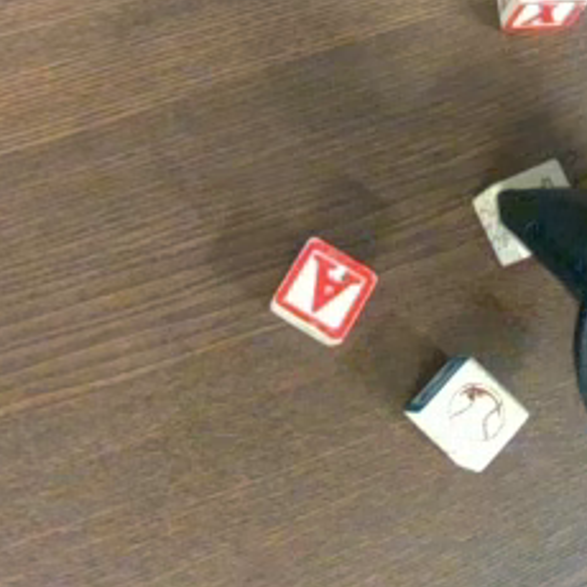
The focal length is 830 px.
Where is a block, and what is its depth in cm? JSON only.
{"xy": [465, 412], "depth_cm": 30.4}
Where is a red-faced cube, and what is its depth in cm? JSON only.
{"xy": [325, 292], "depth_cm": 31.1}
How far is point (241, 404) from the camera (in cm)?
32.9
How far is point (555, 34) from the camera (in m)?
0.373
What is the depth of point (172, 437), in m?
0.325
